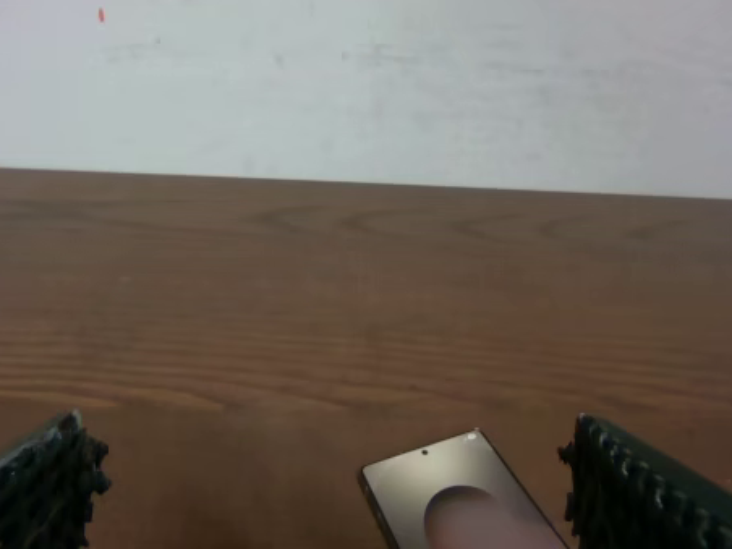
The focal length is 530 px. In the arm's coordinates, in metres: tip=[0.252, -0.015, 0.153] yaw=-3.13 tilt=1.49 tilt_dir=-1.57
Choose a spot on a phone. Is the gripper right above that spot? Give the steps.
Phone: at (447, 497)
Spot straight below the gripper: below the image
Error right in the image ≈ 0.064 m
Error up in the image ≈ 0.102 m
Image right, in the arm's axes = (cos(yaw), sin(yaw)) = (cos(-3.13), sin(-3.13)) = (-1.000, -0.012)
Image up, in the arm's axes = (-sin(yaw), cos(yaw)) = (0.012, -1.000)
Move = error right · image right + error up · image up = 0.064 · (-1.000, -0.012) + 0.102 · (0.012, -1.000) = (-0.063, -0.103) m
New position = tip + move = (0.252, -0.015) + (-0.063, -0.103) = (0.189, -0.118) m
Length of the move = √((-0.063)² + (-0.103)²) = 0.121 m
Lined up (within 0.02 m)? 0.121 ≥ 0.02, so no
